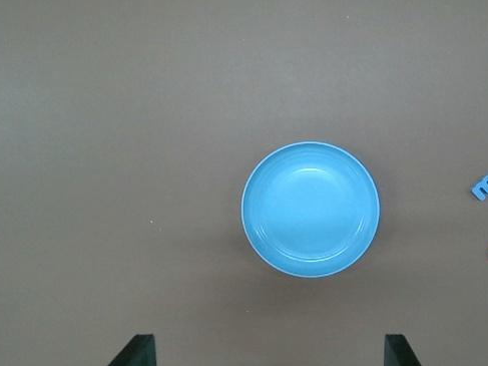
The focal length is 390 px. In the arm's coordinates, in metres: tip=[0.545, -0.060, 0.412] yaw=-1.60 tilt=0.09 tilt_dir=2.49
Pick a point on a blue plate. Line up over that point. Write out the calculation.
Blue plate: pixel (309, 202)
Where the gripper would land: (303, 193)
Gap right in the image ≈ 0.008 m
Gap up in the image ≈ -0.013 m
Image right, in the arm's axes = (cos(yaw), sin(yaw)) = (cos(-1.60), sin(-1.60)) = (-0.029, -1.000)
Image up, in the arm's axes = (-sin(yaw), cos(yaw)) = (1.000, -0.029)
Move = gap right · image right + gap up · image up = 0.008 · (-0.029, -1.000) + (-0.013) · (1.000, -0.029) = (-0.013, -0.008) m
Target = tip + move = (0.545, -0.060) + (-0.013, -0.008) = (0.532, -0.068) m
Length of the move = √((-0.013)² + (-0.008)²) = 0.015 m
Lined up before moving (within 0.02 m)? 0.015 < 0.02, so yes
